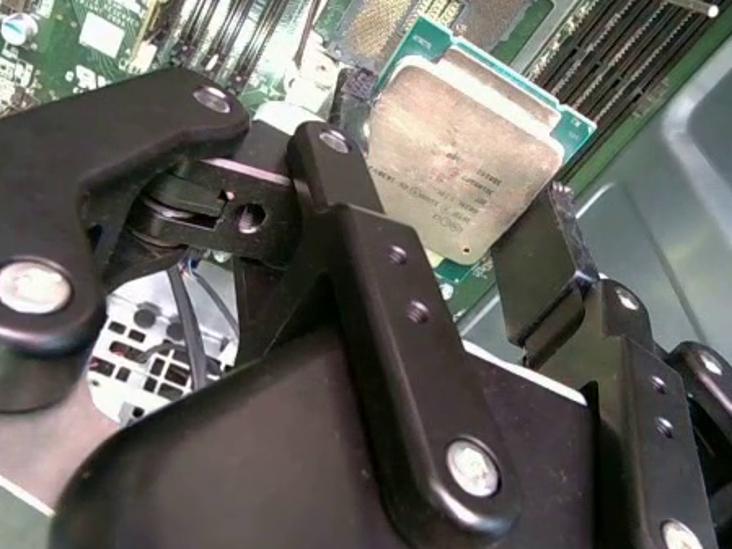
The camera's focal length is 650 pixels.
| measured depth of the point at (317,150) | 110 mm |
| deeper of the cpu at (463,157) and the point at (70,395) | the cpu at (463,157) |
| the point at (106,443) distance to camera | 63 mm |
| the point at (266,184) depth (from camera) | 108 mm |
